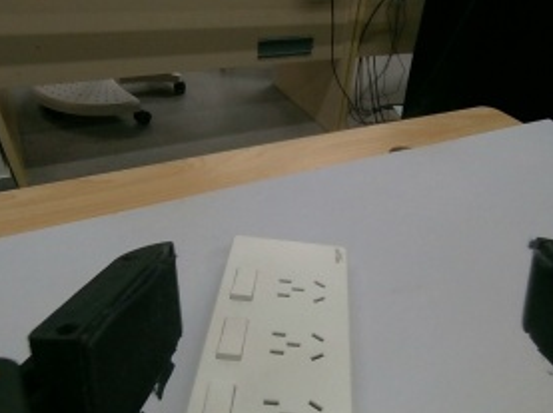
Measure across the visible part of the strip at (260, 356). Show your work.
Real size ≈ 8.4 cm
Opposite edges: (202, 356), (350, 356)
Apparent size = 350 - 202 = 148 px
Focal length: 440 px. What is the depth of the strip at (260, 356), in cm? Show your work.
Depth = focal length * real size / apparent size = 440 * 8.4 / 148 = 25.0 cm
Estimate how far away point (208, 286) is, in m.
0.315
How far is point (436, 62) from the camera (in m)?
1.423
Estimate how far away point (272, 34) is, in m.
1.425
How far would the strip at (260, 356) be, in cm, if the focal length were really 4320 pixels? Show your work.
Depth = focal length * real size / apparent size = 4320 * 8.4 / 148 = 245.2 cm
